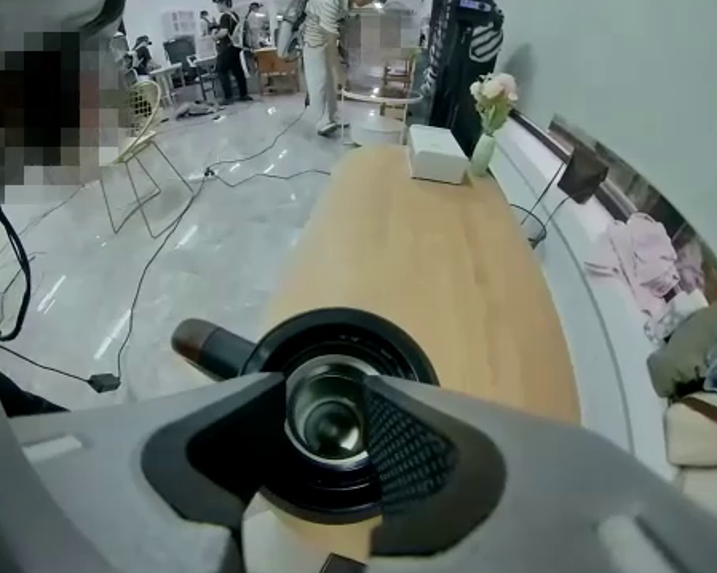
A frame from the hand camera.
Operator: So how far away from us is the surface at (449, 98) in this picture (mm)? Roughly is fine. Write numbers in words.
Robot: one thousand four hundred sixty-three millimetres
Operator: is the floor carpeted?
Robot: No, it's shiny tile.
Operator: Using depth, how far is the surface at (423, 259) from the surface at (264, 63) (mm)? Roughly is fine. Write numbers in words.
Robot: four thousand three hundred seventy-seven millimetres
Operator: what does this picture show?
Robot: A wrist or gripper camera view of two dark-tipped jaws around a round metal container, above a wooden table in a busy room.
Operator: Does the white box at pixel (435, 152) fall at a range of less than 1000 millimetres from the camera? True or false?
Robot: true
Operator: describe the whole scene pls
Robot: A gripper is over one end of a long wooden table, with a black pan-like item with a handle and a shiny metal container between its jaws. A white box and a vase of pale flowers are at the far end of the table. Behind it is a room with a glossy tiled floor, cables, chairs and several people.
